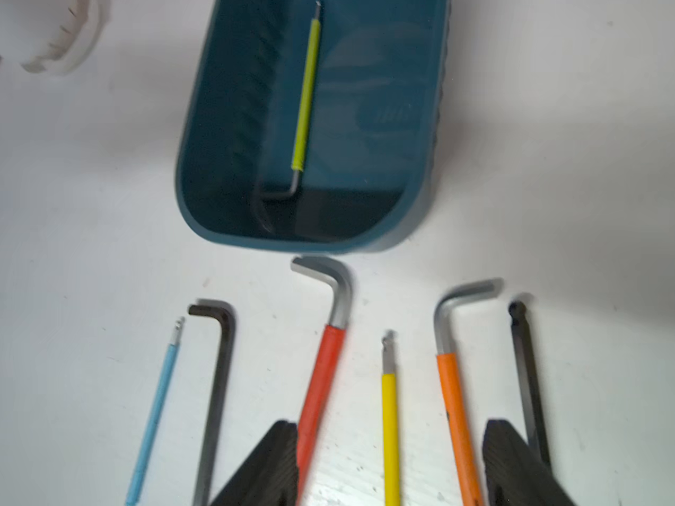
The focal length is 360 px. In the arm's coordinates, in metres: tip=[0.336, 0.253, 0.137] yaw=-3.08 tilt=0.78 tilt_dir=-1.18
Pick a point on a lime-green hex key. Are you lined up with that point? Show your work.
Lime-green hex key: pixel (306, 96)
Spot straight below the gripper: (450, 385)
Error right in the picture ~ -0.101 m
Error up in the picture ~ 0.193 m
Picture right, in the arm's axes = (cos(yaw), sin(yaw)) = (cos(-3.08), sin(-3.08)) = (-0.998, -0.062)
Picture up, in the arm's axes = (-sin(yaw), cos(yaw)) = (0.062, -0.998)
Move = error right * picture right + error up * picture up = -0.101 * (-0.998, -0.062) + 0.193 * (0.062, -0.998) = (0.113, -0.186) m
Goal = tip + move = (0.336, 0.253) + (0.113, -0.186) = (0.449, 0.067) m
Distance to move = sqrt(0.113**2 + (-0.186)**2) = 0.218 m
Lined up (within 0.02 m)? 0.218 >= 0.02, so no
